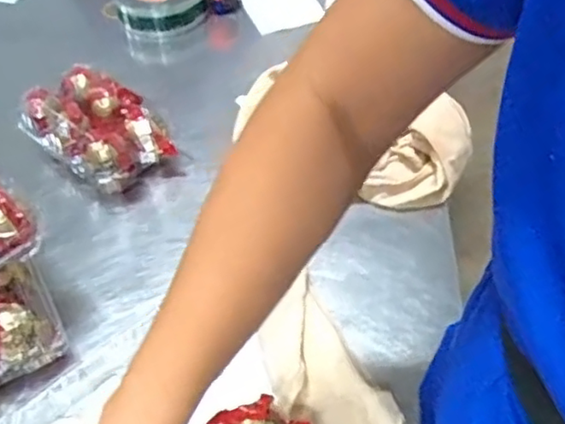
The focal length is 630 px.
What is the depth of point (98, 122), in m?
0.67
